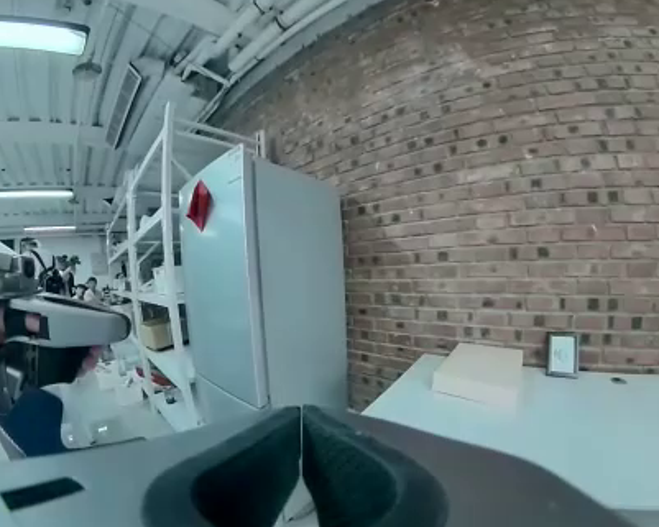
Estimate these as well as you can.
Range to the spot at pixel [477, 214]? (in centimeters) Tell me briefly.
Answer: Roughly 86.2 cm from the viewpoint.
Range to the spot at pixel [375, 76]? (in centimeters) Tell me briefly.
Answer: Roughly 106.4 cm from the viewpoint.
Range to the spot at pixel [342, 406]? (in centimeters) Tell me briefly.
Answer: Roughly 108.6 cm from the viewpoint.
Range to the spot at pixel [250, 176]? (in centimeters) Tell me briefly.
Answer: Roughly 71.9 cm from the viewpoint.
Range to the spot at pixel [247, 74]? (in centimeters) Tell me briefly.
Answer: Roughly 161.7 cm from the viewpoint.
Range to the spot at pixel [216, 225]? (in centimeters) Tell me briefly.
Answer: Roughly 78.1 cm from the viewpoint.
